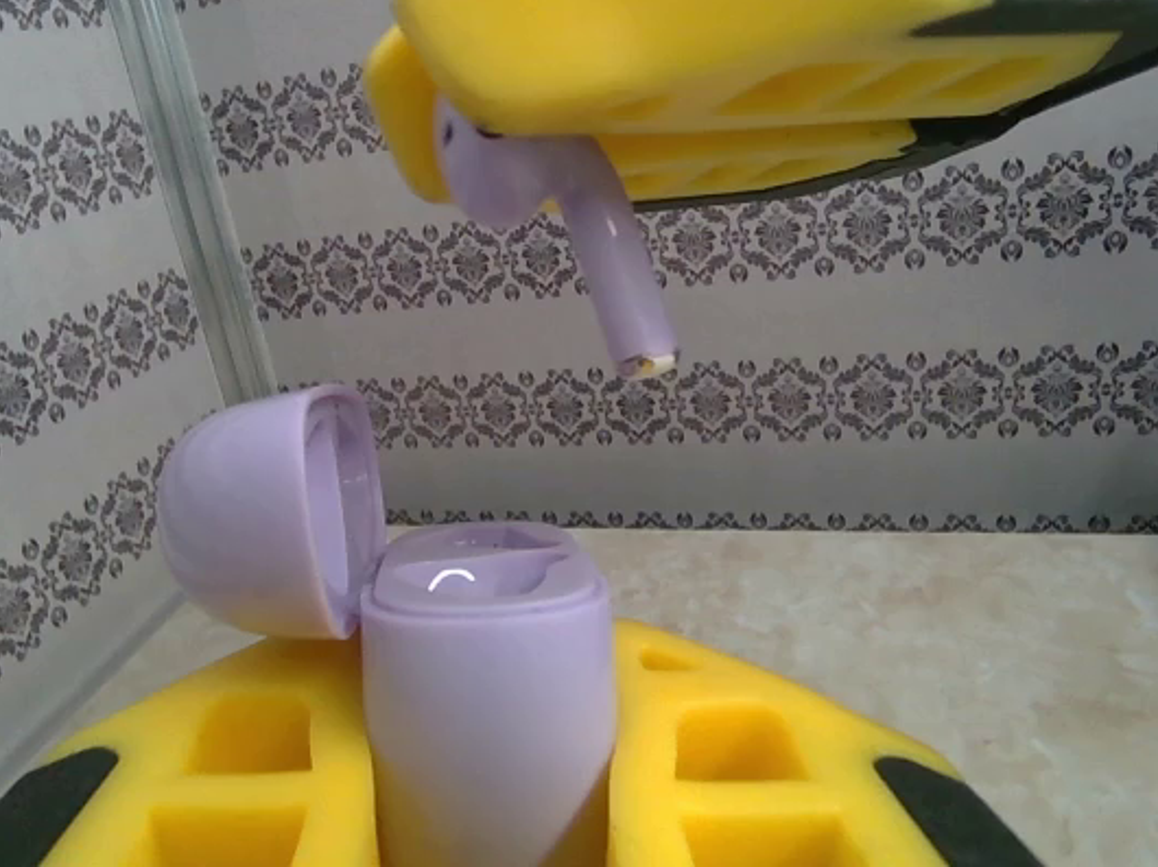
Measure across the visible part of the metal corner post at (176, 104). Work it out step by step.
True span ≈ 4.5 cm
Endpoints: (145, 113), (197, 98)
Span in pixels = √((197 - 145)² + (113 - 98)²) = 54 px
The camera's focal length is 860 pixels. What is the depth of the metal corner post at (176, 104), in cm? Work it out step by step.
Depth = focal length × true span / span in pixels = 860 × 4.5 / 54 = 71.7 cm
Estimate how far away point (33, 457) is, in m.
0.597
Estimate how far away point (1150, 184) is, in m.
0.532
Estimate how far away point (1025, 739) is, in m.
0.419
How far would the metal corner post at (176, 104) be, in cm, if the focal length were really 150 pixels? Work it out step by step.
Depth = focal length × true span / span in pixels = 150 × 4.5 / 54 = 12.5 cm
